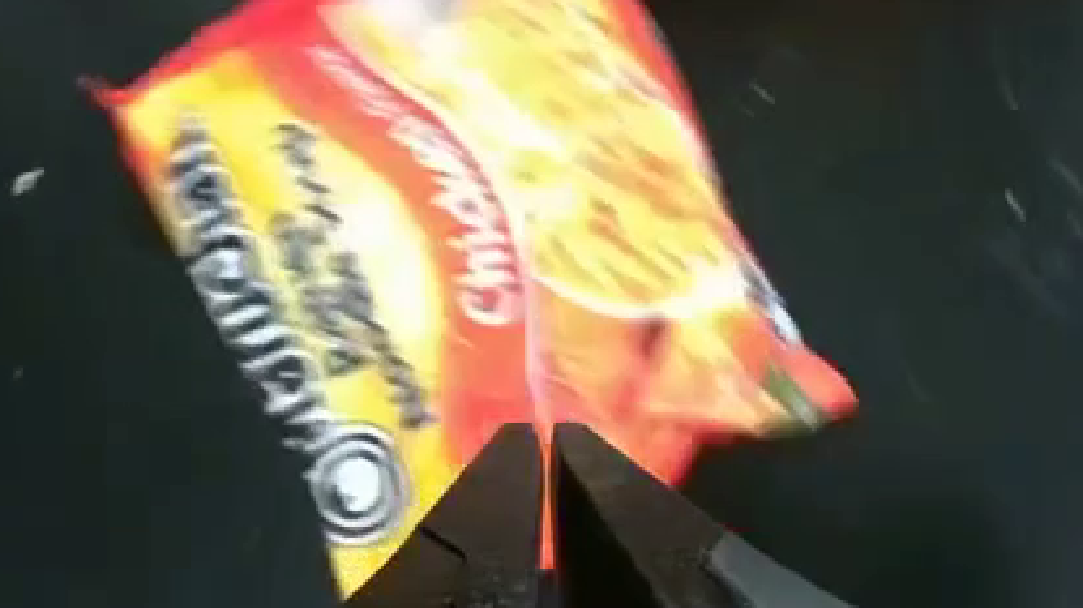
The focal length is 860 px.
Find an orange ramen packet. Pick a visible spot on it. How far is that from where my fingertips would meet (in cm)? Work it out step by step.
Where the fingertips would meet: at (559, 470), depth: about 10.9 cm
Orange ramen packet: at (416, 150), depth: about 16.8 cm
Forward = object depth - fingertip depth = 16.8 - 10.9 = 5.9 cm
Right of the fingertips: about -2.2 cm
Down from the fingertips: about -5.3 cm
Distance = sqrt(forward^2 + right^2 + down^2) = sqrt(5.9^2 + (-2.2)^2 + (-5.3)^2) = 8.2 cm
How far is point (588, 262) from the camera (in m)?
0.159
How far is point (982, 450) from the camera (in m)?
0.163
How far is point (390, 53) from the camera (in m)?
0.174
